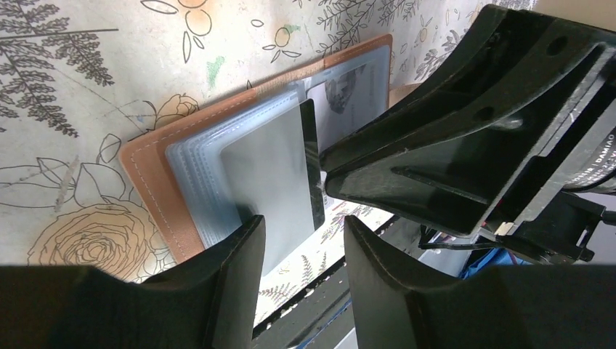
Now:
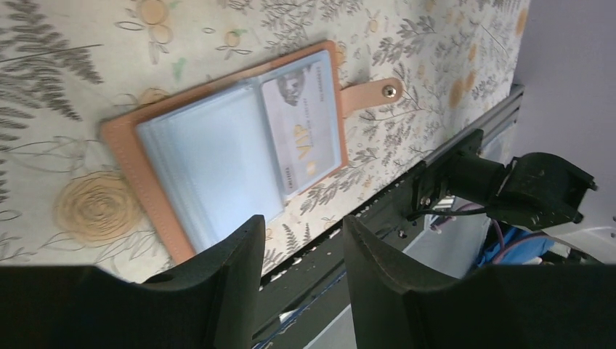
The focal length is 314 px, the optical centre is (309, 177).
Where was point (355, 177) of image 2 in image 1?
hidden
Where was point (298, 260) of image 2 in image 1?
[311, 292]
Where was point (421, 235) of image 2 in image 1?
[422, 256]
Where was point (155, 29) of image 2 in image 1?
[192, 15]
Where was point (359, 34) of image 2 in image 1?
[409, 43]
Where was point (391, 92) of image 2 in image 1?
hidden
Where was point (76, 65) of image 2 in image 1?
[77, 56]
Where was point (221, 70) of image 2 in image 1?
[264, 75]
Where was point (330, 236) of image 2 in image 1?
[344, 264]
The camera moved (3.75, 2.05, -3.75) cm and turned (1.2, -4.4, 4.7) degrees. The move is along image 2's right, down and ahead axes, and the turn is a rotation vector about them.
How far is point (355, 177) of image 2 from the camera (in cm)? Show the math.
Same point in image 1: hidden, so can't triangulate
Depth ≈ 30.6 cm
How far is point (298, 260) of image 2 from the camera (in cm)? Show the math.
Same point in image 1: (311, 292)
Lens distortion: small
Corrected for the turn = (311, 292) rotated by (-1.2, 4.4, -4.7) degrees = (345, 299)
Disparity in x = 345 - 298 = 47 px
Pixels from centre = 345 - 309 = 36 px
Depth = (focal length × move right - pixels from centre × move ahead) / disparity = (314 × 3.75 - 36 × (-3.75)) / 47 = (1177.5 - (-135)) / 47 = 1312.5 / 47 = 27.9 cm
